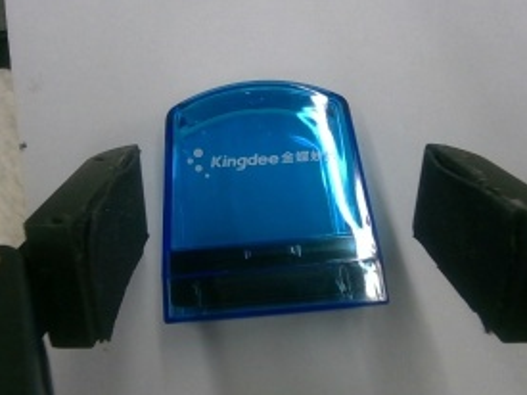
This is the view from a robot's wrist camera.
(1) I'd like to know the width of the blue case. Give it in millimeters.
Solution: 48 millimeters
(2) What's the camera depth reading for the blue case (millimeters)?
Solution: 96 millimeters
